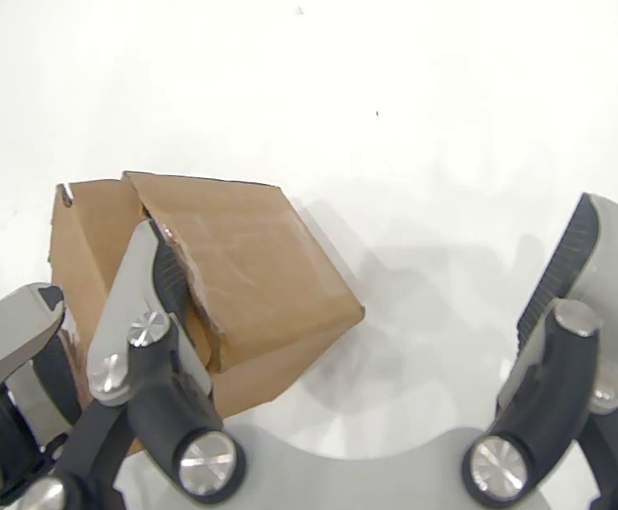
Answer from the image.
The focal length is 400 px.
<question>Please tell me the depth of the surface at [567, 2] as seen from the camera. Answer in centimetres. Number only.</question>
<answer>18.9</answer>
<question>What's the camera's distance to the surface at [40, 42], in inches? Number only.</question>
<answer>15.1</answer>
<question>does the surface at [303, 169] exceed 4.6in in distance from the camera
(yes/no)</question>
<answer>Yes</answer>
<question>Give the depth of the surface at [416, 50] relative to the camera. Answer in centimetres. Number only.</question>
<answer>21.9</answer>
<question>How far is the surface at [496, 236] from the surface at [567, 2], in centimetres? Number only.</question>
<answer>14.0</answer>
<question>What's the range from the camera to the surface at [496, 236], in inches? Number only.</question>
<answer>7.3</answer>
